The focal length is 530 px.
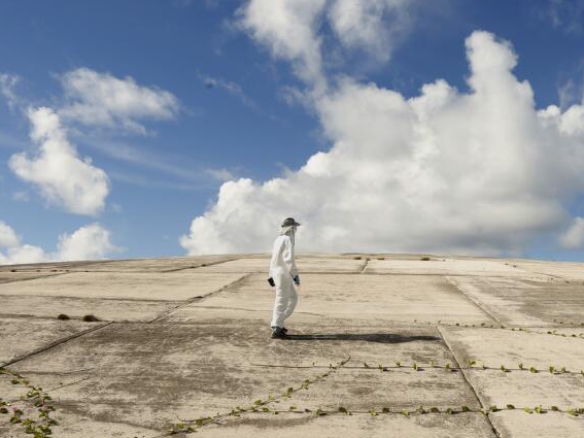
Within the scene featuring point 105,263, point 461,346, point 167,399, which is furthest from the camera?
point 105,263

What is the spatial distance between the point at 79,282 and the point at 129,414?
913 centimetres

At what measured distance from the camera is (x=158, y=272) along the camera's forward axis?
16101mm

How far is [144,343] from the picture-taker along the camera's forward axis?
24.8ft

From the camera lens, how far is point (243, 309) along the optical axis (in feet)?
32.0

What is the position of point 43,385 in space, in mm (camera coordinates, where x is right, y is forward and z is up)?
(-2658, 6012, -1862)

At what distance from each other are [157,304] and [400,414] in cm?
652

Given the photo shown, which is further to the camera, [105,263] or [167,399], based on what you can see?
[105,263]

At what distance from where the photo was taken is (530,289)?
12.2m

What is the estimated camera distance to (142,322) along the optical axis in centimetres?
884

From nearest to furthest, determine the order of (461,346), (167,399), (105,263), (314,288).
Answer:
1. (167,399)
2. (461,346)
3. (314,288)
4. (105,263)

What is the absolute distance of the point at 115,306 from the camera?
10.2 metres

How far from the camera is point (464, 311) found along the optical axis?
31.0 ft

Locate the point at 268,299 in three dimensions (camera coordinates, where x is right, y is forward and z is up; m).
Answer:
(-0.44, 10.86, -1.70)

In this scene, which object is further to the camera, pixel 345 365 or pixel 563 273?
pixel 563 273

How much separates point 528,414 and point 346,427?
5.85 feet

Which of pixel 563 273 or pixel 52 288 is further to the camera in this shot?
pixel 563 273

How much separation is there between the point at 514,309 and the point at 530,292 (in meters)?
2.51

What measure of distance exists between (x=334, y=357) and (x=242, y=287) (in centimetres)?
607

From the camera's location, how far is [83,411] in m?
5.25

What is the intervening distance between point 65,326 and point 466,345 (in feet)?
20.0

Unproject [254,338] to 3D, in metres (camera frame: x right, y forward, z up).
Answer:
(-0.51, 7.70, -1.78)

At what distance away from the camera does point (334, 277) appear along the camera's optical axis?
14242 millimetres
